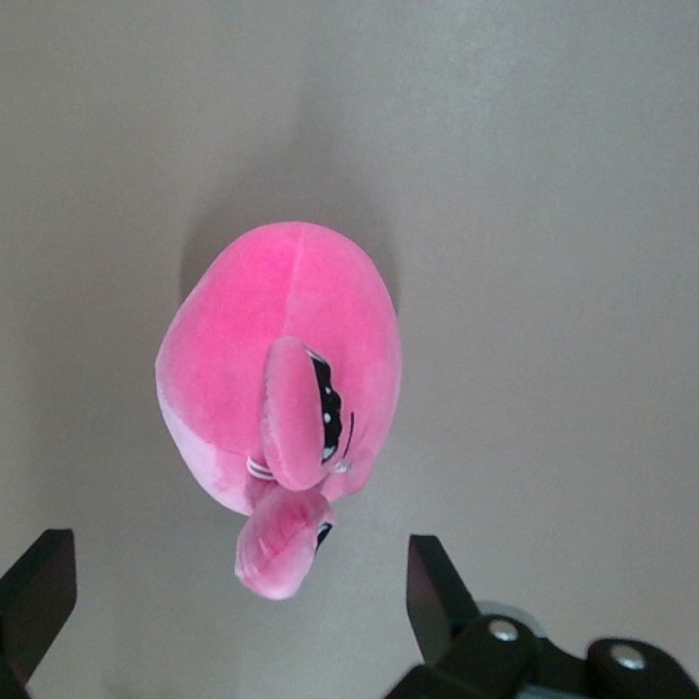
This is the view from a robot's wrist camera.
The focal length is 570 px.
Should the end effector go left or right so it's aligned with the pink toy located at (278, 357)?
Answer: Confirmed: right.
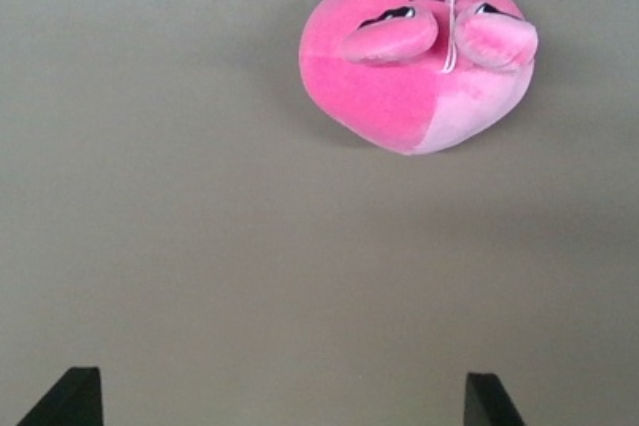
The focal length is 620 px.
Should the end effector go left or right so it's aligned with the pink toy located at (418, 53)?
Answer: Confirmed: right.
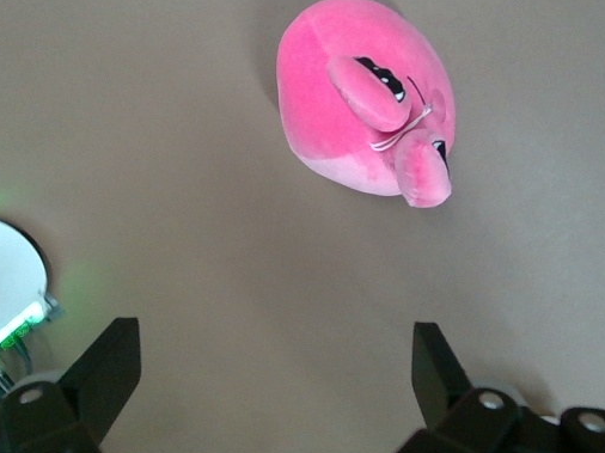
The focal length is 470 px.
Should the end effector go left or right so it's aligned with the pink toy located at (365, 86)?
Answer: Confirmed: right.
